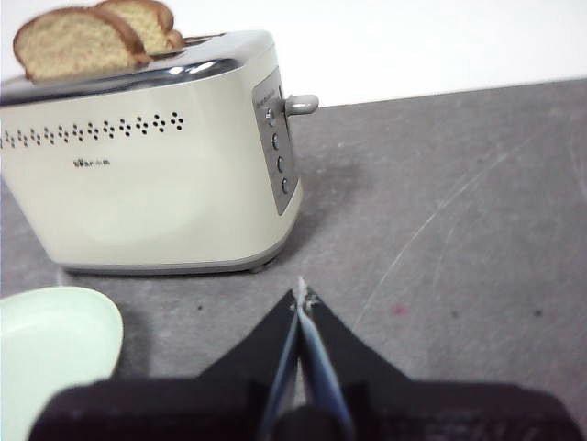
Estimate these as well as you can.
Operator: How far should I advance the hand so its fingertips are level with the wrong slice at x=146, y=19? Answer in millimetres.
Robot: It's 279 mm.
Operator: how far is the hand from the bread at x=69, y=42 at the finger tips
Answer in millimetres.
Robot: Roughly 287 mm.
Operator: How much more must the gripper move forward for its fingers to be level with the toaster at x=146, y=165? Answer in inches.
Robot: About 7.4 in.
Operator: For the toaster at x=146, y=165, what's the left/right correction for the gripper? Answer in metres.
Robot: For the toaster at x=146, y=165: 0.115 m left.
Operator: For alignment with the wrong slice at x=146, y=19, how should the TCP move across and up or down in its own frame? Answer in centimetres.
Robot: You'd move 13.2 cm left and 10.3 cm up.
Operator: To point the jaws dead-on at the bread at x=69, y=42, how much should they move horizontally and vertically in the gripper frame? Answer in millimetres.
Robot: It's 169 mm left and 83 mm up.
